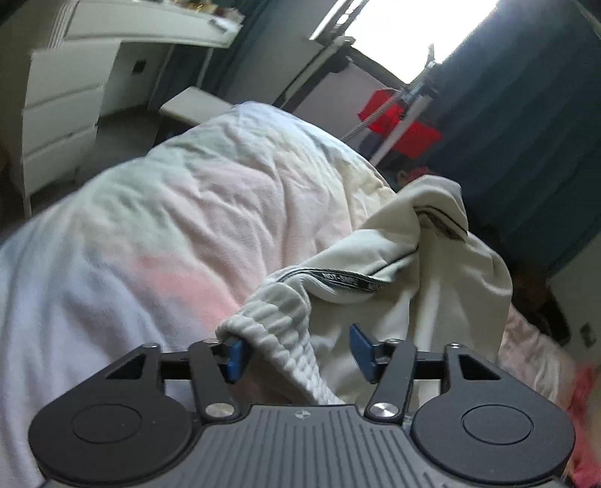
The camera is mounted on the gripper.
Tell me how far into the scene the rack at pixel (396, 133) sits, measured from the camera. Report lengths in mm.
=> around 1019 millimeters
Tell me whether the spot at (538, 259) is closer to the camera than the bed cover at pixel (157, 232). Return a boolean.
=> false
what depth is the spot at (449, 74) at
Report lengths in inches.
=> around 46.7 inches
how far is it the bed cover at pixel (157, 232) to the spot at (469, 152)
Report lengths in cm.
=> around 178.9 centimeters
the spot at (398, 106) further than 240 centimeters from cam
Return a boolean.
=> false
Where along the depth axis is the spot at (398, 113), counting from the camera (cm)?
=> around 103.7 centimeters
